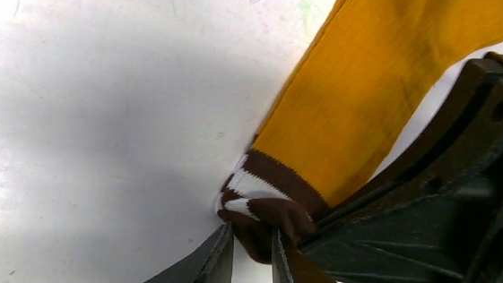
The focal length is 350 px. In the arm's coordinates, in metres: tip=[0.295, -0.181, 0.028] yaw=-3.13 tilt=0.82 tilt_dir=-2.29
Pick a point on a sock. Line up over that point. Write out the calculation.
Sock: at (394, 32)
Where the gripper would land: (239, 225)
Offset right in the image ≈ 0.095 m
Offset up in the image ≈ 0.087 m
Image right, in the arm's axes = (cos(yaw), sin(yaw)) = (cos(-3.13), sin(-3.13)) = (-1.000, -0.012)
Image up, in the arm's axes = (-sin(yaw), cos(yaw)) = (0.012, -1.000)
Move = offset right · image right + offset up · image up = 0.095 · (-1.000, -0.012) + 0.087 · (0.012, -1.000) = (-0.094, -0.088) m
Target = tip + move = (0.295, -0.181) + (-0.094, -0.088) = (0.201, -0.269) m
Length of the move = √((-0.094)² + (-0.088)²) = 0.129 m
Lined up before moving (within 0.02 m)? 0.129 ≥ 0.02, so no
